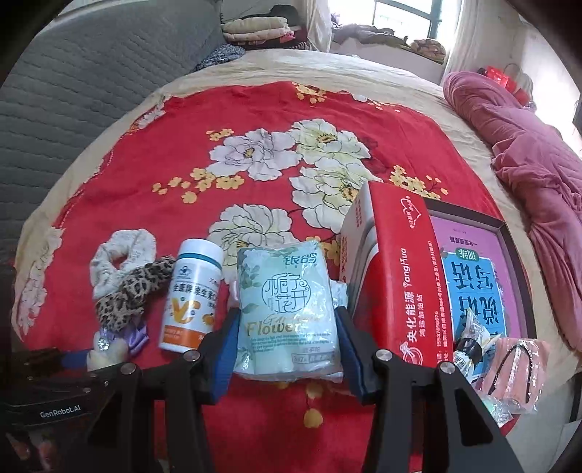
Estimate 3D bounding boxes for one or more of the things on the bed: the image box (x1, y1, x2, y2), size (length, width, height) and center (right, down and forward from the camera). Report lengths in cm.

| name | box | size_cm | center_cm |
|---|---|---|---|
| leopard print scrunchie | [96, 256, 175, 331] | [10.7, 4.8, 4.7] | [-14.9, 6.1, 17.6] |

